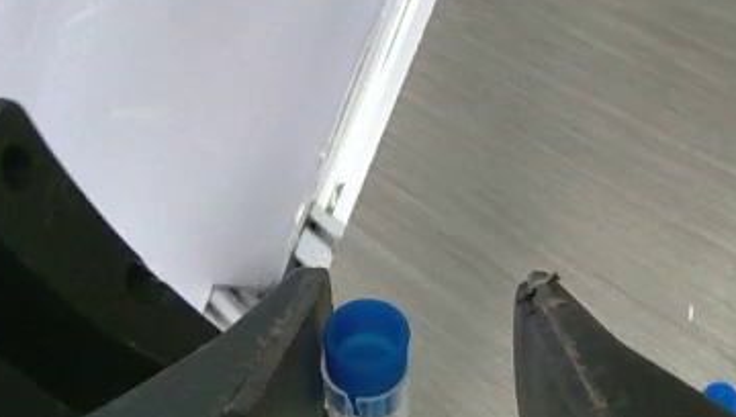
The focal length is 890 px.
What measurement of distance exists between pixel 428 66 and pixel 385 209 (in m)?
0.087

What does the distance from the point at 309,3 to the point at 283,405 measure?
0.479m

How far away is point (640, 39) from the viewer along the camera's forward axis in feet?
1.337

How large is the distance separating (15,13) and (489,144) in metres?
0.254

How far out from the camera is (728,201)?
14.61 inches

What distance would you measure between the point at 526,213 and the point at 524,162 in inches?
1.04

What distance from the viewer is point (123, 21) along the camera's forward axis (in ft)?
1.632

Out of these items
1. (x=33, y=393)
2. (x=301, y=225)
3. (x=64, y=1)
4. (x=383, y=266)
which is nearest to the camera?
(x=33, y=393)

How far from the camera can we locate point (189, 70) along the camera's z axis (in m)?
0.535

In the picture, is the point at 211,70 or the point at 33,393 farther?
the point at 211,70

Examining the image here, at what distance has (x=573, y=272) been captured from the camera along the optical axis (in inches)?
16.78

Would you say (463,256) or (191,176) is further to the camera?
(191,176)

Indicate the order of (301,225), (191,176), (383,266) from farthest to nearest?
(301,225)
(191,176)
(383,266)

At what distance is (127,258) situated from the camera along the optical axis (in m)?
0.159

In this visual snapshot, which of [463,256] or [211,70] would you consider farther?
[211,70]

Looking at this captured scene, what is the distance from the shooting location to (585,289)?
1.380ft

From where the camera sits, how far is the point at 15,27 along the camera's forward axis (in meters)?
0.466

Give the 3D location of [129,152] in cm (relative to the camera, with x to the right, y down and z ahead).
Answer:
(-14.1, -3.4, 53.9)

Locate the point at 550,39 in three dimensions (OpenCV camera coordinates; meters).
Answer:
(0.094, -0.087, 0.446)

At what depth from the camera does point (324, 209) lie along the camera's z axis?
0.590 meters

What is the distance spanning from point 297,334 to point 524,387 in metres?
0.034

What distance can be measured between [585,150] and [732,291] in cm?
10.0

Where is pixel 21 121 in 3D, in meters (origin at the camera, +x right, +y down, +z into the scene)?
(-0.053, -0.014, 0.141)
